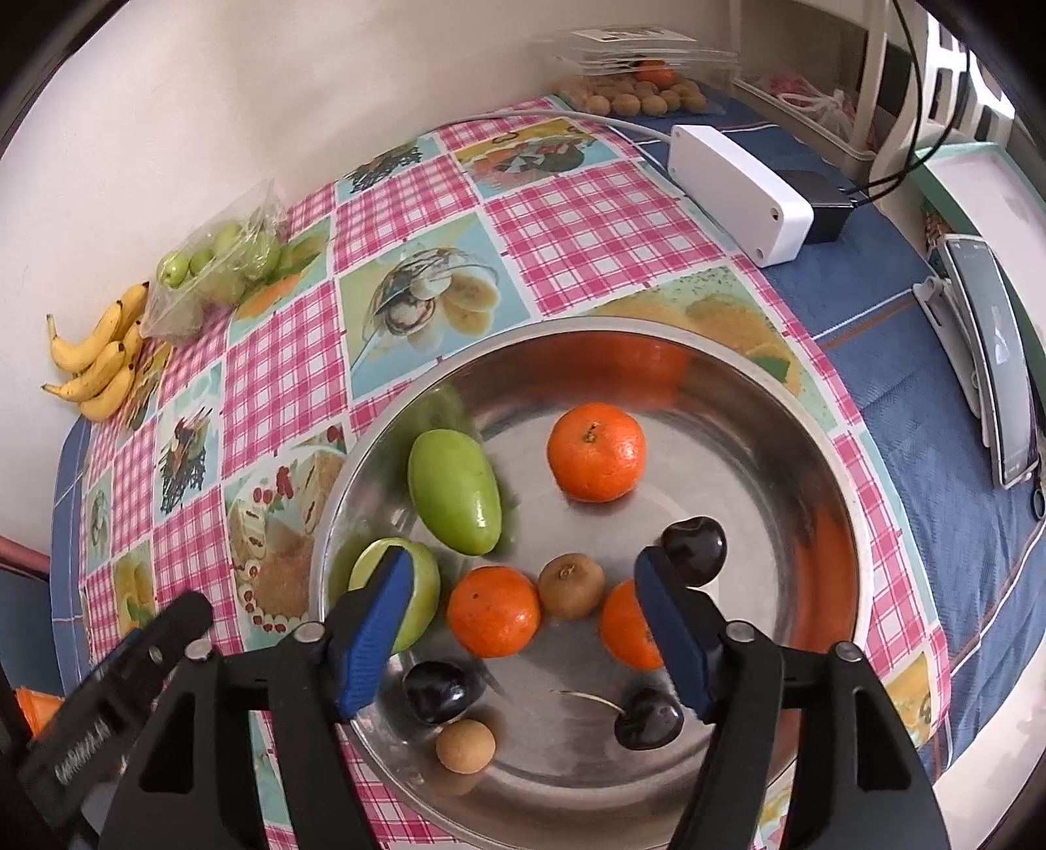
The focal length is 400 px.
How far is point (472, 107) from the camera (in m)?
0.316
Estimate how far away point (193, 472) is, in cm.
24.0
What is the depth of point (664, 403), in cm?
17.2
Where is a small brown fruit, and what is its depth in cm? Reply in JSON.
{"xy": [571, 586], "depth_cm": 14.0}
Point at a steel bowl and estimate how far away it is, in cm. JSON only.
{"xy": [818, 458], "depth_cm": 12.7}
